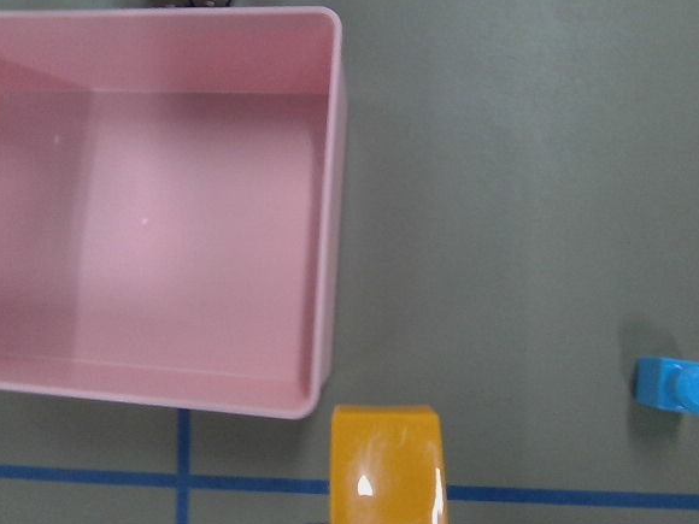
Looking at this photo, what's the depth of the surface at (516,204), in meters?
0.409

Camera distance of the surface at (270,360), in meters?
0.413

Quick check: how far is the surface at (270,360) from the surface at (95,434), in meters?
0.146

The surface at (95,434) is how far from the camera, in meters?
0.422

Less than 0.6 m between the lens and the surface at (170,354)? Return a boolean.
true

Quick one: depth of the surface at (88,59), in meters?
0.415

